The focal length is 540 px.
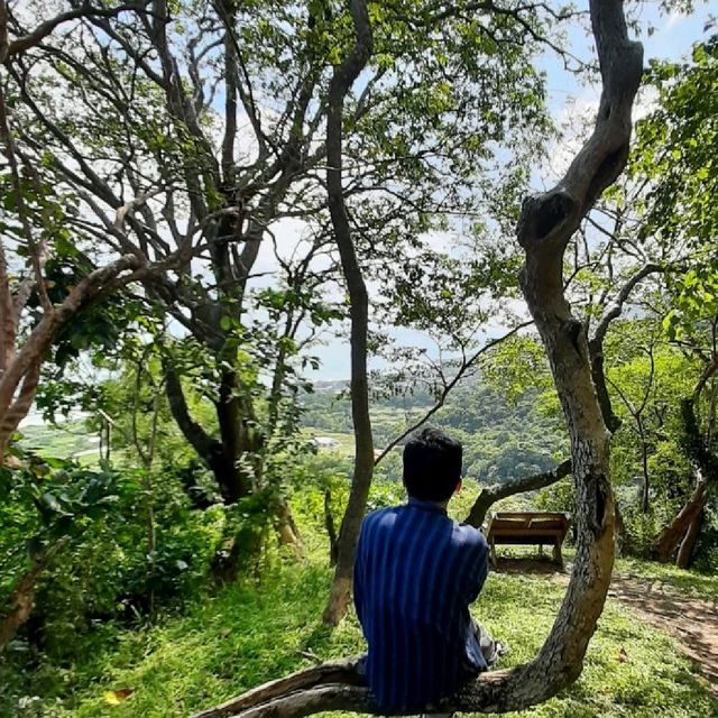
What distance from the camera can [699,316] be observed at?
473 cm

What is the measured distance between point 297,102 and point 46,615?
5171 mm

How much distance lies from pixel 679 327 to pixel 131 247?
433 cm

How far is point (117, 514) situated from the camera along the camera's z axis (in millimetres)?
4484

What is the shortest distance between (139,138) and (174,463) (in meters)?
3.81

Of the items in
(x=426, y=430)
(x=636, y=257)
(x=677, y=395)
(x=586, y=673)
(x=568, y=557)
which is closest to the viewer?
(x=426, y=430)

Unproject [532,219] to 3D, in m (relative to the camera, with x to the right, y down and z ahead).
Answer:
(0.68, -0.55, 2.13)

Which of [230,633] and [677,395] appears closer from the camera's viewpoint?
[230,633]

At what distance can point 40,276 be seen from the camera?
2520mm

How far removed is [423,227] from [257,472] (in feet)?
12.4

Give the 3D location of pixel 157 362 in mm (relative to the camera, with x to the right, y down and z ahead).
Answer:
(-2213, 43, 5977)

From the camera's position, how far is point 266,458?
18.6 feet

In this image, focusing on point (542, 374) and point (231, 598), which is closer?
point (231, 598)

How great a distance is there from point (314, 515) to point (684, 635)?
4645mm

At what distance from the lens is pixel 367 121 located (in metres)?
6.74

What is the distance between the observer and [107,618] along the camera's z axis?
4.83m

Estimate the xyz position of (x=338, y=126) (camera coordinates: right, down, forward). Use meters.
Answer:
(-0.17, -1.87, 4.37)

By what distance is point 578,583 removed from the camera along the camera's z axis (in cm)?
201

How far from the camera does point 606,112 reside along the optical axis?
7.63 ft

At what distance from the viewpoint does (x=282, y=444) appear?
5.61m

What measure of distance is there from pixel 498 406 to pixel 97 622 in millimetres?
15878

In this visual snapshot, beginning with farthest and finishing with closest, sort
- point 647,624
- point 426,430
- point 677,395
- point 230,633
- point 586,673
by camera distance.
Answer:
point 677,395
point 647,624
point 230,633
point 586,673
point 426,430

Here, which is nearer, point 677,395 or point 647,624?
point 647,624
